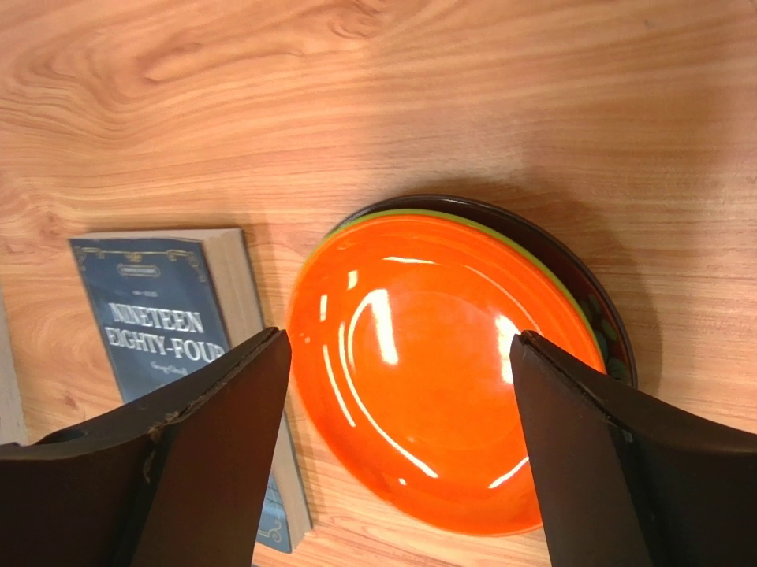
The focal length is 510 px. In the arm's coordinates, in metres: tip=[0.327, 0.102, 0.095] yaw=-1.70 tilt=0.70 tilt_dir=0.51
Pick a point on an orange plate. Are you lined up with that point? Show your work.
Orange plate: at (416, 296)
Going straight down, the gripper lands at: (463, 282)
Offset right in the picture ≈ -0.021 m
Offset up in the picture ≈ -0.010 m
Picture right, in the arm's axes = (cos(yaw), sin(yaw)) = (cos(-1.70), sin(-1.70)) = (-0.129, -0.992)
Picture up, in the arm's axes = (-sin(yaw), cos(yaw)) = (0.992, -0.129)
Move = offset right × picture right + offset up × picture up = -0.021 × (-0.129, -0.992) + (-0.010) × (0.992, -0.129) = (-0.007, 0.022) m
Goal = tip + move = (0.327, 0.102) + (-0.007, 0.022) = (0.320, 0.124) m
Distance to move = √((-0.007)² + 0.022²) = 0.023 m
Lined up (within 0.02 m)? 0.023 ≥ 0.02, so no
